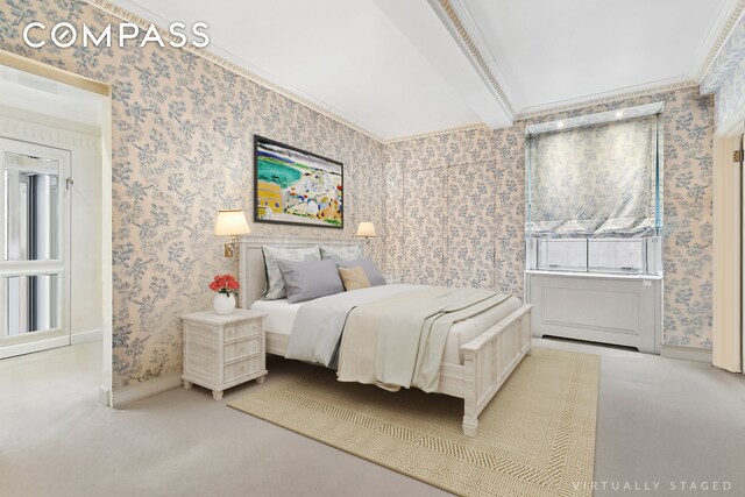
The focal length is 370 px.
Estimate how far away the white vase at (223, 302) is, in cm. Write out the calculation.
Edges: (213, 304), (236, 304)
True size ≈ 18.1 cm
Size in pixels = 236 - 213 = 23 px
Distance = focal length · true size / size in pixels = 370 · 18.1 / 23 = 291.2 cm
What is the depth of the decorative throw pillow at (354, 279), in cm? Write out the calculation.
Edges: (338, 267), (370, 286)
True size ≈ 37.5 cm
Size in pixels = √((370 - 338)² + (286 - 267)²) = 37 px
Distance = focal length · true size / size in pixels = 370 · 37.5 / 37 = 375.0 cm
